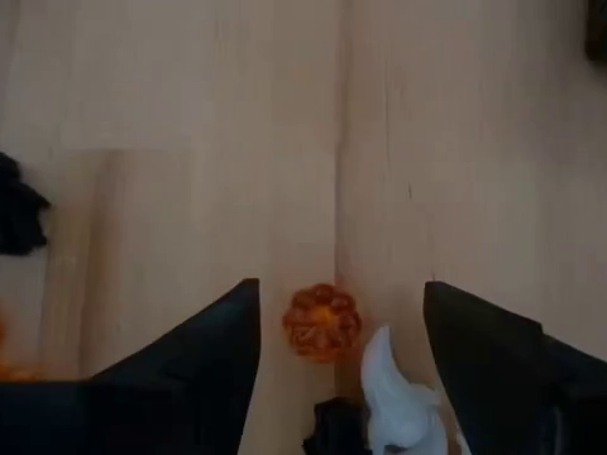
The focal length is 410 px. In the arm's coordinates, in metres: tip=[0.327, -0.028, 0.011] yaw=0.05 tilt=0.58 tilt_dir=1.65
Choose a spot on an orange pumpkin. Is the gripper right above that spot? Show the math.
Orange pumpkin: at (323, 321)
Spot straight below the gripper: (351, 305)
Error right in the image ≈ -0.009 m
Error up in the image ≈ -0.005 m
Image right, in the arm's axes = (cos(yaw), sin(yaw)) = (cos(0.05), sin(0.05)) = (0.999, 0.050)
Image up, in the arm's axes = (-sin(yaw), cos(yaw)) = (-0.050, 0.999)
Move = error right * image right + error up * image up = -0.009 * (0.999, 0.050) + (-0.005) * (-0.050, 0.999) = (-0.009, -0.005) m
New position = tip + move = (0.327, -0.028) + (-0.009, -0.005) = (0.318, -0.033) m
Length of the move = sqrt((-0.009)^2 + (-0.005)^2) = 0.010 m
Lined up (within 0.02 m)? 0.010 < 0.02, so yes
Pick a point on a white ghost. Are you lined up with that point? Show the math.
White ghost: at (396, 398)
Spot straight below the gripper: (351, 305)
Error right in the image ≈ 0.012 m
Error up in the image ≈ -0.027 m
Image right, in the arm's axes = (cos(yaw), sin(yaw)) = (cos(0.05), sin(0.05)) = (0.999, 0.050)
Image up, in the arm's axes = (-sin(yaw), cos(yaw)) = (-0.050, 0.999)
Move = error right * image right + error up * image up = 0.012 * (0.999, 0.050) + (-0.027) * (-0.050, 0.999) = (0.013, -0.026) m
New position = tip + move = (0.327, -0.028) + (0.013, -0.026) = (0.340, -0.054) m
Length of the move = sqrt(0.013^2 + (-0.026)^2) = 0.029 m
Lined up (within 0.02 m)? 0.029 >= 0.02, so no
